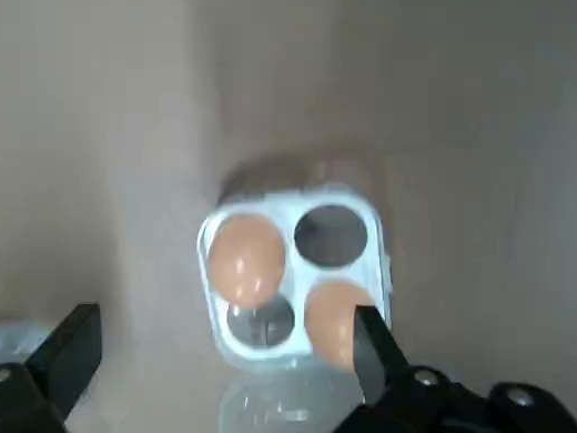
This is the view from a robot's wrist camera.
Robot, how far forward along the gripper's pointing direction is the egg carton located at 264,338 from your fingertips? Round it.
4 inches.
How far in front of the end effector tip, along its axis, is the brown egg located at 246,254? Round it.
3 inches.
